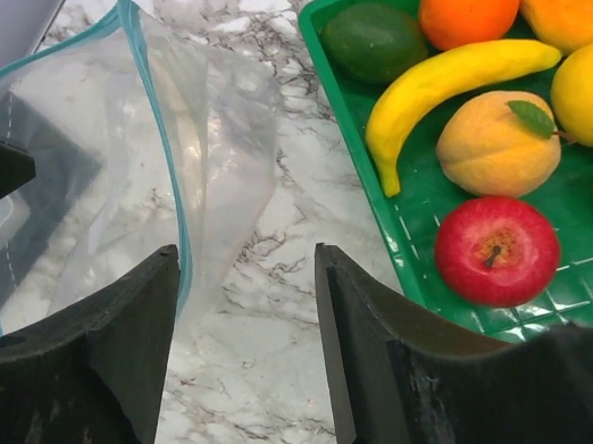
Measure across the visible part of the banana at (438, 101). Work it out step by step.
Physical span ≈ 13.3 cm
Edge pixels: (373, 156), (516, 38)
Apparent span = √((516 - 373)² + (156 - 38)²) = 185 px
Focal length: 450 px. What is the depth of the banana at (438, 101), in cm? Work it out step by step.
Distance = focal length × physical span / apparent span = 450 × 13.3 / 185 = 32.4 cm
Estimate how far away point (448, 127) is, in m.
0.330
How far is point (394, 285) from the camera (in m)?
0.362
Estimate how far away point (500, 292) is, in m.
0.278
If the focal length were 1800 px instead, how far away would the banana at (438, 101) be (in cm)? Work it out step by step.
Distance = focal length × physical span / apparent span = 1800 × 13.3 / 185 = 129.4 cm
